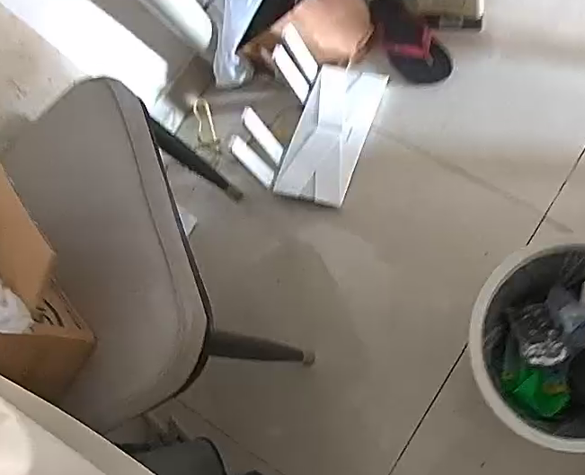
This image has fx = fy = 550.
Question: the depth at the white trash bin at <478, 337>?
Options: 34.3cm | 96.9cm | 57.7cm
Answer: 57.7cm

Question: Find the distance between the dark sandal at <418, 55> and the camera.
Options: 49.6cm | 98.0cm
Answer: 98.0cm

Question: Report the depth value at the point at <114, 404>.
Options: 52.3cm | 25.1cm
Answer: 52.3cm

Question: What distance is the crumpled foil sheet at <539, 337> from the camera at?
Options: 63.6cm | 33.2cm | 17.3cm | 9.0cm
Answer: 63.6cm

